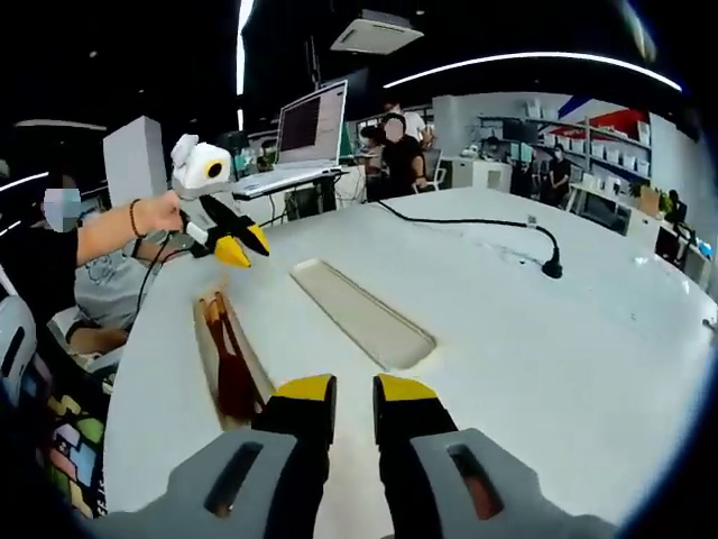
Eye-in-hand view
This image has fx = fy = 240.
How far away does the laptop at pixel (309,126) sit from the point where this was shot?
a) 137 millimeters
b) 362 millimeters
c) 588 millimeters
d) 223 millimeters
c) 588 millimeters
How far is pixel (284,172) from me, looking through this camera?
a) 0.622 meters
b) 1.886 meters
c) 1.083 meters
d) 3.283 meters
a) 0.622 meters
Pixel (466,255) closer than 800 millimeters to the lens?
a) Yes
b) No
a) Yes
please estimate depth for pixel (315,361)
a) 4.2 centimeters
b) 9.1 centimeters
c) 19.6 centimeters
c) 19.6 centimeters
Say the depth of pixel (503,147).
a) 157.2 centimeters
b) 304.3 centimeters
b) 304.3 centimeters
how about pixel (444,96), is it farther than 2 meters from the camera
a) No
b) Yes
b) Yes
